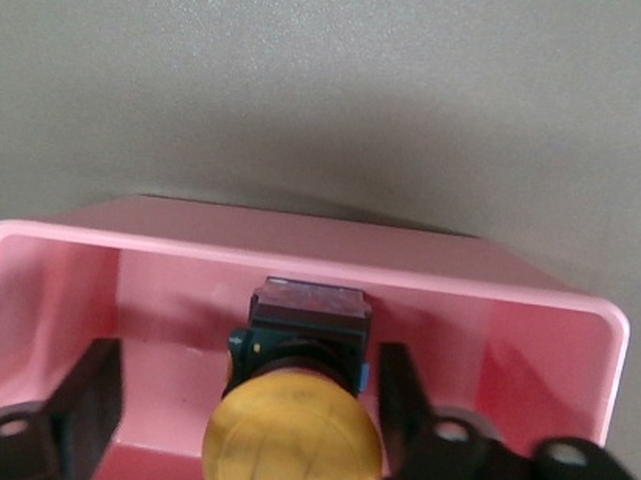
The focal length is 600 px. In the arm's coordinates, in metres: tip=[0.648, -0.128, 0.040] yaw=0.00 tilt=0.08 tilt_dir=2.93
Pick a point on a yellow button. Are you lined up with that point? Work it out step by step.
Yellow button: at (293, 446)
Where the gripper would land: (253, 370)
Offset right in the picture: about 0.014 m
Offset up in the picture: about 0.004 m
Picture right, in the arm's axes = (cos(yaw), sin(yaw)) = (cos(0.00), sin(0.00)) = (1.000, 0.000)
Picture up, in the arm's axes = (-sin(yaw), cos(yaw)) = (0.000, 1.000)
Move = offset right * picture right + offset up * picture up = 0.014 * (1.000, 0.000) + 0.004 * (0.000, 1.000) = (0.014, 0.004) m
Goal = tip + move = (0.648, -0.128) + (0.014, 0.004) = (0.662, -0.124) m
Length of the move = sqrt(0.014^2 + 0.004^2) = 0.015 m
Lined up (within 0.02 m)? 0.015 < 0.02, so yes
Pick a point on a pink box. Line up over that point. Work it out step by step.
Pink box: at (41, 288)
Where the gripper would land: (253, 370)
Offset right in the picture: about -0.054 m
Offset up in the picture: about 0.026 m
Picture right, in the arm's axes = (cos(yaw), sin(yaw)) = (cos(0.00), sin(0.00)) = (1.000, 0.000)
Picture up, in the arm's axes = (-sin(yaw), cos(yaw)) = (0.000, 1.000)
Move = offset right * picture right + offset up * picture up = -0.054 * (1.000, 0.000) + 0.026 * (0.000, 1.000) = (-0.054, 0.026) m
Goal = tip + move = (0.648, -0.128) + (-0.054, 0.026) = (0.594, -0.102) m
Length of the move = sqrt((-0.054)^2 + 0.026^2) = 0.060 m
Lined up already (within 0.02 m)? 0.060 >= 0.02, so no
